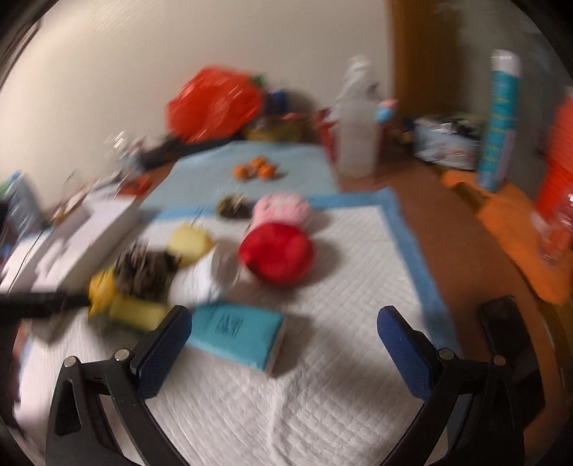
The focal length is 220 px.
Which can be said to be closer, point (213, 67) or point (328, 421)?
point (328, 421)

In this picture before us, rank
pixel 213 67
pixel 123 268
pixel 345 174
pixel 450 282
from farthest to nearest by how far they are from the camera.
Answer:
pixel 213 67, pixel 345 174, pixel 450 282, pixel 123 268

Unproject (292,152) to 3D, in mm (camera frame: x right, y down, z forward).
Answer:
(16, -196, 519)

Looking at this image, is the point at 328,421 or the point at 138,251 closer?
the point at 328,421

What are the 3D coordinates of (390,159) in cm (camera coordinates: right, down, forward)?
(25.3, -18.0, 47.7)

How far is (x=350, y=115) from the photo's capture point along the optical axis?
0.32m

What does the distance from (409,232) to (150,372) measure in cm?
31.0

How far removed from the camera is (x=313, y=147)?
53.6 cm

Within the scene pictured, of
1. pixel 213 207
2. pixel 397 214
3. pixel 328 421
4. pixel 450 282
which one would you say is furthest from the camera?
pixel 213 207

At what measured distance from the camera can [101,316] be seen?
172mm

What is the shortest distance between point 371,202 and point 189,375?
321mm

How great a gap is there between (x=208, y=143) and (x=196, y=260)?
0.42 metres

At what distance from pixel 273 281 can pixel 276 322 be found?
0.05 meters

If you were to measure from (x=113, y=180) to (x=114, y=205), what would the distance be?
12.3 cm

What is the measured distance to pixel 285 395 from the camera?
13.8cm

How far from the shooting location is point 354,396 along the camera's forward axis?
0.434ft

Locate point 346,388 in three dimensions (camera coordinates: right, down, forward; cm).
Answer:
(4.7, 12.1, 13.9)

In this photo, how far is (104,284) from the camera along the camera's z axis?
0.635 feet

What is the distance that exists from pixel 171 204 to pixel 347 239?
32.0cm

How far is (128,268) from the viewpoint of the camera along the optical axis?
0.17m

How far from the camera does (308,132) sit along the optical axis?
55.2 centimetres

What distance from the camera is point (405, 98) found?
0.56 metres
